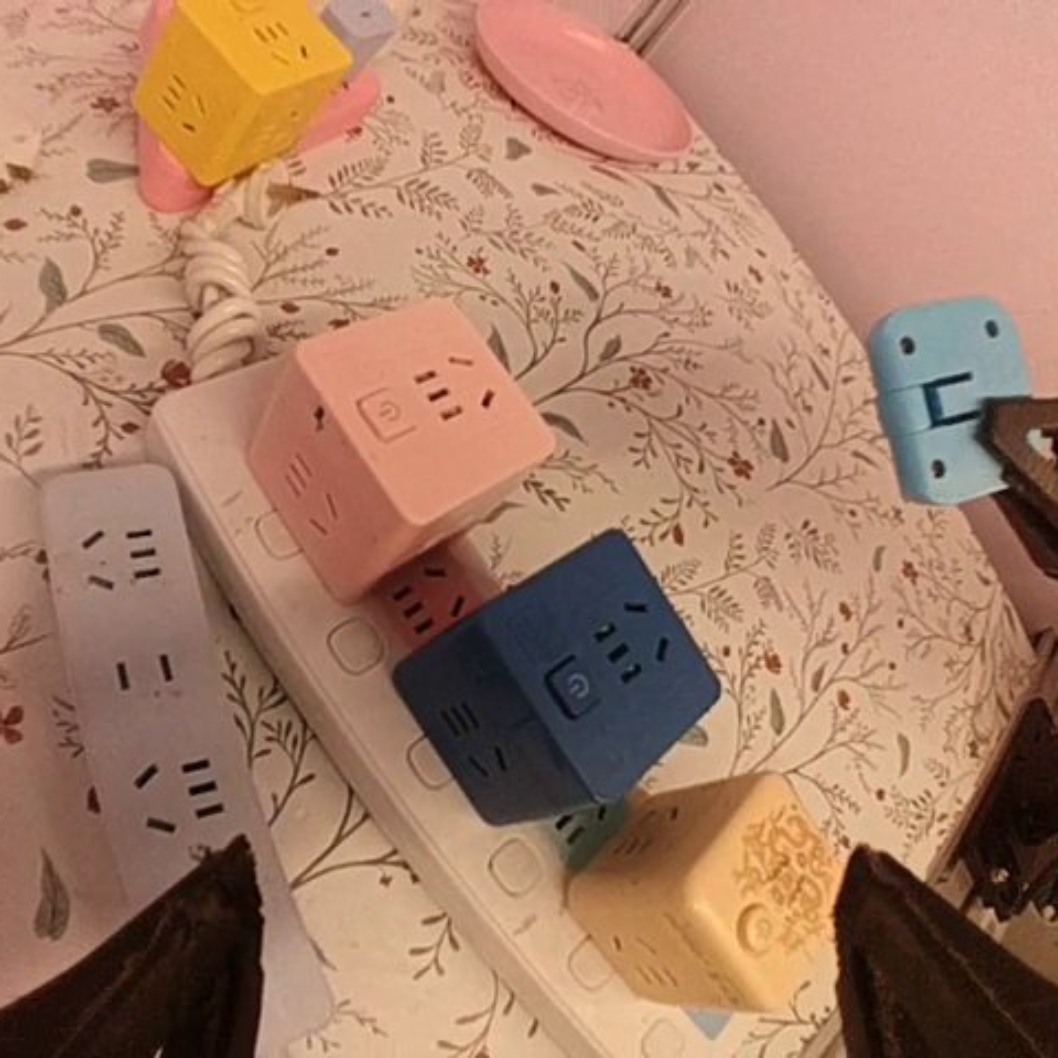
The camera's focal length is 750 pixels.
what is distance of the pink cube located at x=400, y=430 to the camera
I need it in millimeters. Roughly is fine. 187 millimetres.
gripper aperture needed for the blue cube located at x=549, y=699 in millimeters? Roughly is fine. 80 millimetres.
